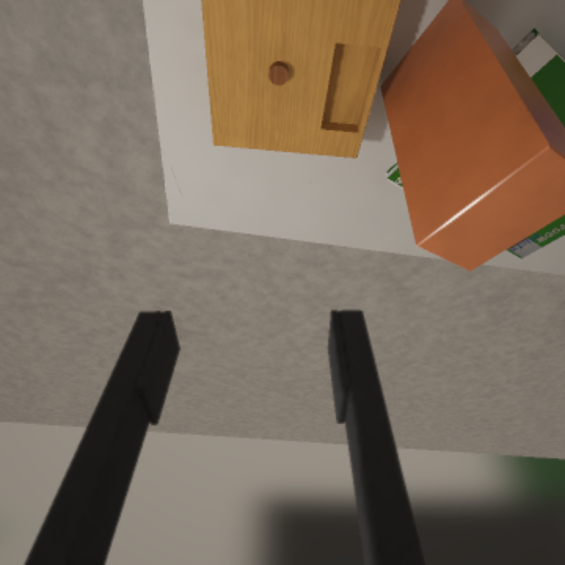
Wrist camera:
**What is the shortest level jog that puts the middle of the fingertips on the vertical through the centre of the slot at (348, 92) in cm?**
8 centimetres

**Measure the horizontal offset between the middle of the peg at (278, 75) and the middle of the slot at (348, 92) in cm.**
6 centimetres

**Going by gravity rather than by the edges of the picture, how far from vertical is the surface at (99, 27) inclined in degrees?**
90°

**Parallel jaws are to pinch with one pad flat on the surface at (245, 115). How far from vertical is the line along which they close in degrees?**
0°

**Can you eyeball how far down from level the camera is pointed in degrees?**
35°

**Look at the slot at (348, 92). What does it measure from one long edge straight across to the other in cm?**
3 centimetres

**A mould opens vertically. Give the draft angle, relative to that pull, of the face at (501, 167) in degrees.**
0°

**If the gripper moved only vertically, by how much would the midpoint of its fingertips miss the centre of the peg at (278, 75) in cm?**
4 centimetres

